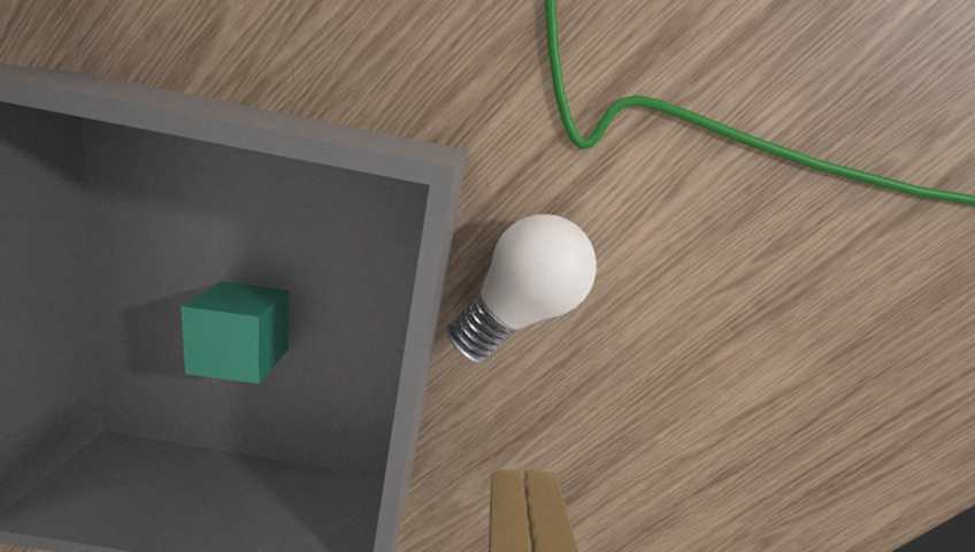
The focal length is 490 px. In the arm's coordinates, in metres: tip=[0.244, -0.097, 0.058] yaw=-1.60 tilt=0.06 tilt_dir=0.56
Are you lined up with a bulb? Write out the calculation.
Bulb: pixel (526, 283)
Going straight down, the gripper lands at: (510, 295)
Error right in the image ≈ 0.007 m
Error up in the image ≈ 0.007 m
Image right, in the arm's axes = (cos(yaw), sin(yaw)) = (cos(-1.60), sin(-1.60)) = (-0.029, -1.000)
Image up, in the arm's axes = (-sin(yaw), cos(yaw)) = (1.000, -0.029)
Move = error right × image right + error up × image up = 0.007 × (-0.029, -1.000) + 0.007 × (1.000, -0.029) = (0.007, -0.007) m
Goal = tip + move = (0.244, -0.097) + (0.007, -0.007) = (0.251, -0.104) m
Distance to move = √(0.007² + (-0.007)²) = 0.010 m
Lined up (within 0.02 m)? 0.010 < 0.02, so yes
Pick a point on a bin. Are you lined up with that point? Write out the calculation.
Bin: pixel (169, 239)
Going straight down, the gripper lands at: (510, 295)
Error right in the image ≈ -0.174 m
Error up in the image ≈ 0.013 m
Image right, in the arm's axes = (cos(yaw), sin(yaw)) = (cos(-1.60), sin(-1.60)) = (-0.029, -1.000)
Image up, in the arm's axes = (-sin(yaw), cos(yaw)) = (1.000, -0.029)
Move = error right × image right + error up × image up = -0.174 × (-0.029, -1.000) + 0.013 × (1.000, -0.029) = (0.018, 0.174) m
Goal = tip + move = (0.244, -0.097) + (0.018, 0.174) = (0.262, 0.077) m
Distance to move = √(0.018² + 0.174²) = 0.175 m
Lined up (within 0.02 m)? 0.175 ≥ 0.02, so no
